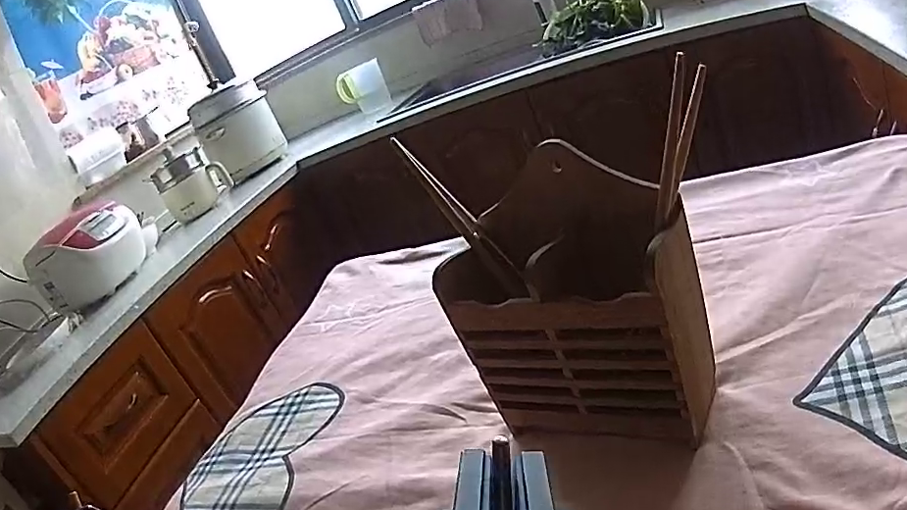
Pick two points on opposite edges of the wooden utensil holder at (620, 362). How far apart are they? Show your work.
Physical size ≈ 18.0 cm
Opposite edges: (567, 431), (587, 156)
Size in pixels = √((587 - 567)² + (431 - 156)²) = 276 px
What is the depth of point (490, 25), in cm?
180.7
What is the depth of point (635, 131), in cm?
139.1
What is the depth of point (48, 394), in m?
0.88
